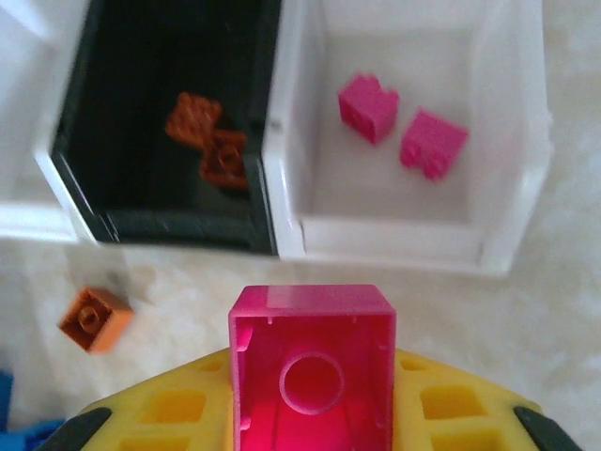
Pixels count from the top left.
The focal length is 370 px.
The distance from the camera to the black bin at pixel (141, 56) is 25.0 cm.
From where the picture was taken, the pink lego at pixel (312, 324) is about 7.1 cm away.
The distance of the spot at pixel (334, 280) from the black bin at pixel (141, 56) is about 19.9 cm.
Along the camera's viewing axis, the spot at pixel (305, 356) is 6.9 cm out.
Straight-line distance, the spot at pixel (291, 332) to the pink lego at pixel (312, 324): 0.4 cm.
